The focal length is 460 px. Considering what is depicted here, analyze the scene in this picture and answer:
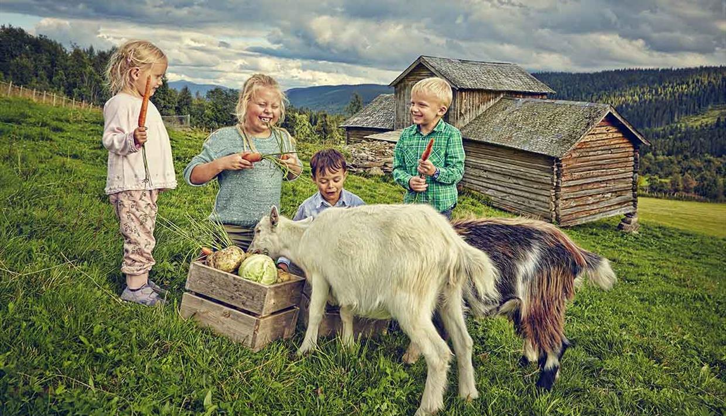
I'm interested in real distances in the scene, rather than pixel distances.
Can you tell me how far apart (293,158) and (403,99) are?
20.2 meters

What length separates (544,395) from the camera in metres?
3.59

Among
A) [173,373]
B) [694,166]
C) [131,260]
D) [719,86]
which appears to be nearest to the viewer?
[173,373]

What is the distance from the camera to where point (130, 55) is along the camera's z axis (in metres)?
3.69

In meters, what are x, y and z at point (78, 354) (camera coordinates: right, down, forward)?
(-1.99, 1.02, 3.23)

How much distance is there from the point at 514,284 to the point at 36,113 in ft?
48.6

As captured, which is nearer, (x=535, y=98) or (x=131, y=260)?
(x=131, y=260)

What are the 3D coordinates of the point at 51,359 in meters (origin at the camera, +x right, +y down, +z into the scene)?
(-2.09, 1.02, 3.11)

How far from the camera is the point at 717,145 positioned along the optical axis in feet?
62.6

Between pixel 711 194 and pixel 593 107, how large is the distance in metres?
5.31

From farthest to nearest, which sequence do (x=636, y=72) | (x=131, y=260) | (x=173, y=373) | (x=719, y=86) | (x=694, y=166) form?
1. (x=636, y=72)
2. (x=719, y=86)
3. (x=694, y=166)
4. (x=131, y=260)
5. (x=173, y=373)

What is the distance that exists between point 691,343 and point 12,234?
840 centimetres

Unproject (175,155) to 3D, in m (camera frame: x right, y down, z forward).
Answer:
(-4.48, -1.25, 11.05)

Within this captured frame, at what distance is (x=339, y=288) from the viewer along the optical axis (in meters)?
3.47

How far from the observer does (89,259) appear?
4.66 meters

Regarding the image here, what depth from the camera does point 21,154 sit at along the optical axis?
27.0 ft

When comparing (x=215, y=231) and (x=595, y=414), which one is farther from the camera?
(x=215, y=231)

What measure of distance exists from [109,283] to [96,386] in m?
1.52

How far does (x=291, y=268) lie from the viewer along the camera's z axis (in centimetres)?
447

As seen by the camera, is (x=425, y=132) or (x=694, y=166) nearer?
(x=425, y=132)

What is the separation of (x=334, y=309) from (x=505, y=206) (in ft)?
57.7

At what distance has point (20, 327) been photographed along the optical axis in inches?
131

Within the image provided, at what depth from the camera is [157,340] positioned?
3.54 metres
